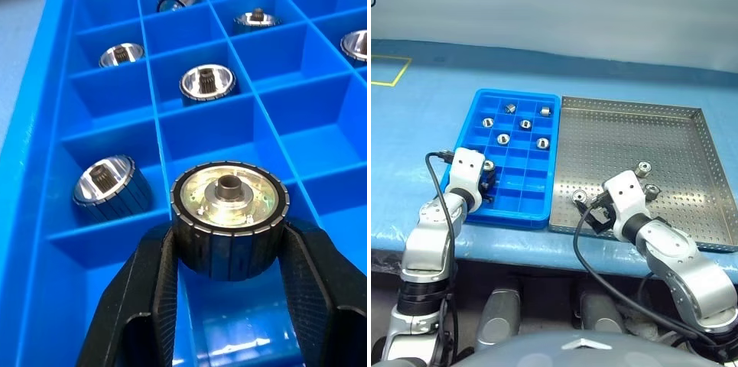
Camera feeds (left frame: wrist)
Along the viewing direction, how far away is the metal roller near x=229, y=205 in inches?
Approx. 4 in
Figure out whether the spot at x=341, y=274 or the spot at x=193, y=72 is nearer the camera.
The spot at x=341, y=274
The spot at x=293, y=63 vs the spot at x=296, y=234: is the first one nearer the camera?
No
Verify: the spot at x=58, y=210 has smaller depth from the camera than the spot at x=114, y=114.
Yes
